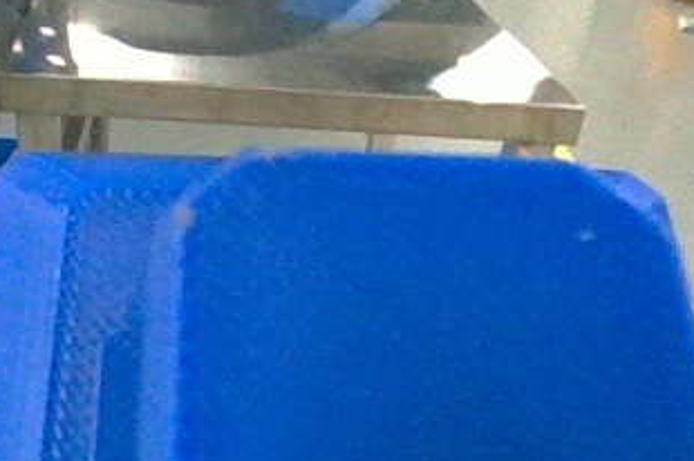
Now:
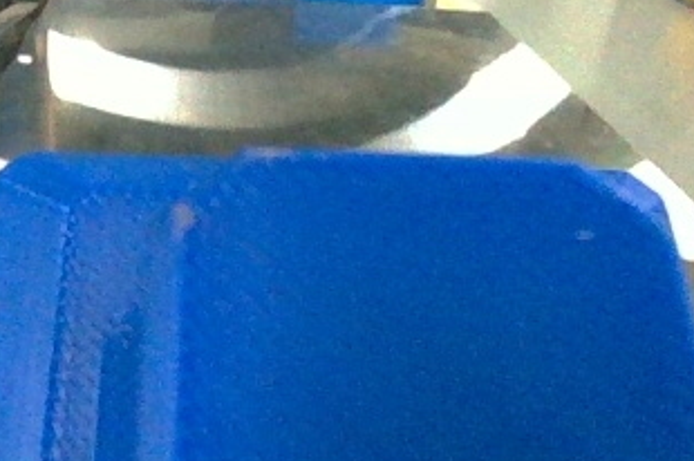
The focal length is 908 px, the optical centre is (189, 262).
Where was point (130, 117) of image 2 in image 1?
[139, 23]
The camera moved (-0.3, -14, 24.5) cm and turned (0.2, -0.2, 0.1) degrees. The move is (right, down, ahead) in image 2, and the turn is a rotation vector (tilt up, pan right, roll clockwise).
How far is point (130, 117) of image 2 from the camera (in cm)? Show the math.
Same point in image 1: (139, 23)
Lens distortion: small
Without the rotation = (139, 23) rotated by (-0.2, 0.2, -0.1) degrees = (142, 27)
Parallax in y = 27 − 117 = -90 px
Pixels from centre = 27 − 262 = -235 px
Depth = (focal length × move down − pixels from centre × move ahead) / parallax = (908 × (-14) − (-235) × 24.5) / (-90) = (-12712 − (-5757.5)) / (-90) = -6954.5 / (-90) = 77.3 cm
